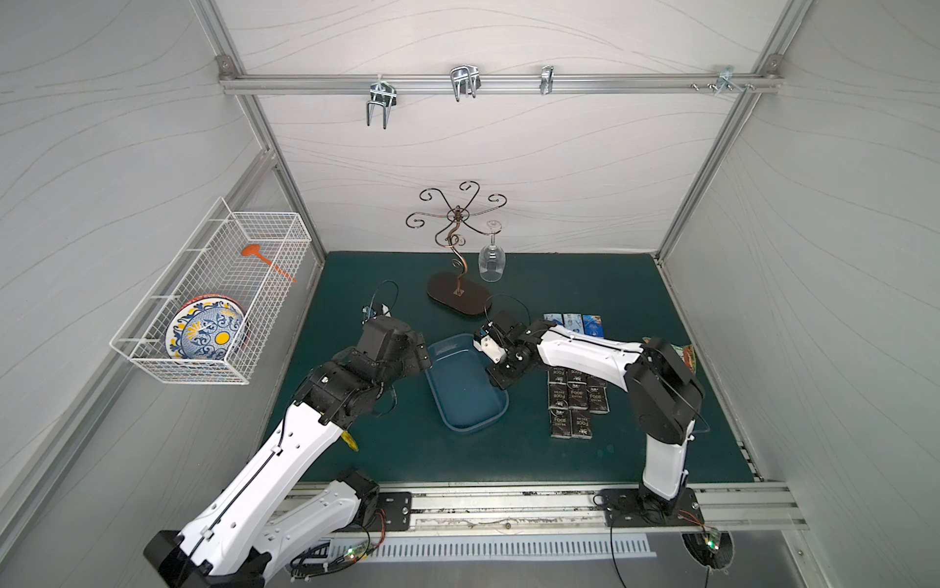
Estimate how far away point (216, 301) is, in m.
0.617
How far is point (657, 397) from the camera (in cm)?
49.1
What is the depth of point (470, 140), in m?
0.954
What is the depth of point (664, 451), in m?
0.560
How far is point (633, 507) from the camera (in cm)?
75.2
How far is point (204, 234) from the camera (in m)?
0.724
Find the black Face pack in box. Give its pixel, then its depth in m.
(560, 423), 0.853 m
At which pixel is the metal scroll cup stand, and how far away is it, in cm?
(448, 291), 110.6 cm
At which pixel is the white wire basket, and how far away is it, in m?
(213, 313), 0.633 m
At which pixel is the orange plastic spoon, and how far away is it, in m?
(253, 249), 0.796 m
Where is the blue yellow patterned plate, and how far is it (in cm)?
(208, 327), 63.6 cm
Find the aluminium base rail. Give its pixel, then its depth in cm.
(521, 505), 76.8 cm
